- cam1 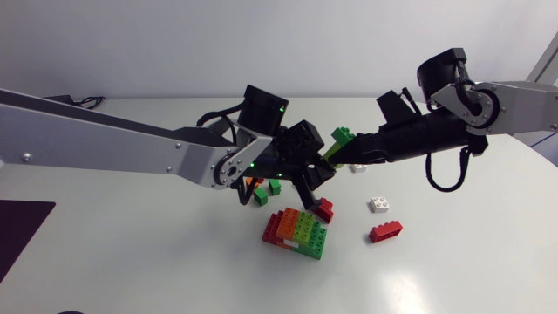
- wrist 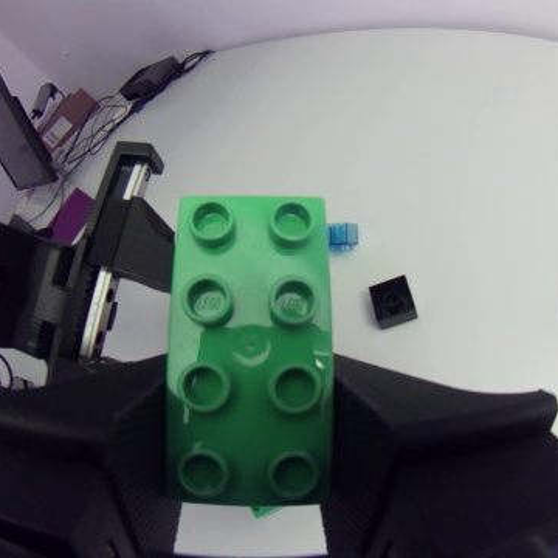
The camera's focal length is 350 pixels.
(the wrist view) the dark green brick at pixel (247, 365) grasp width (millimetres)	38
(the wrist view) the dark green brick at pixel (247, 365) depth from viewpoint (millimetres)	78
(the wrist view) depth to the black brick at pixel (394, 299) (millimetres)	254
